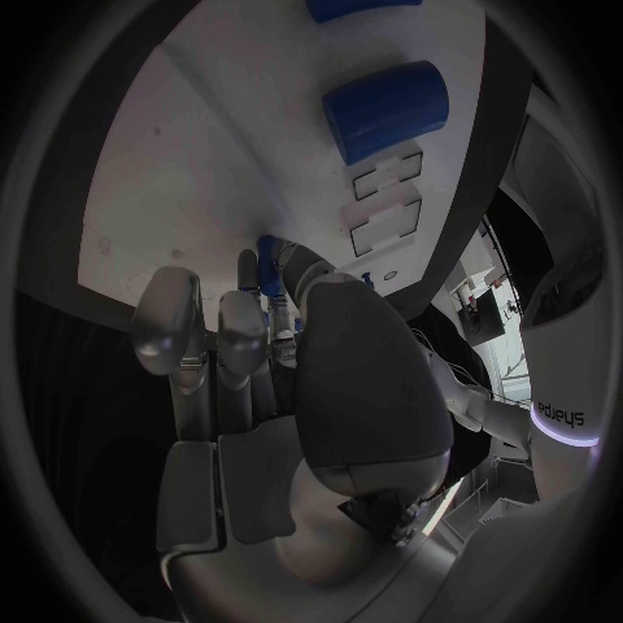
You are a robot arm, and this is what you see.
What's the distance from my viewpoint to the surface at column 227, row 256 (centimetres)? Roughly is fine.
around 13 cm

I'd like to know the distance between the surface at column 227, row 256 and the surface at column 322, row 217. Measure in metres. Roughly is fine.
around 0.08 m

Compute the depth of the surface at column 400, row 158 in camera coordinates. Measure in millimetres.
around 90 mm

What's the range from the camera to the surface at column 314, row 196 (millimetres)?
around 120 mm

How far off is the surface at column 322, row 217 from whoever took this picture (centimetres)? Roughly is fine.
around 14 cm

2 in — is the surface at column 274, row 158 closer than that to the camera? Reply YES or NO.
NO

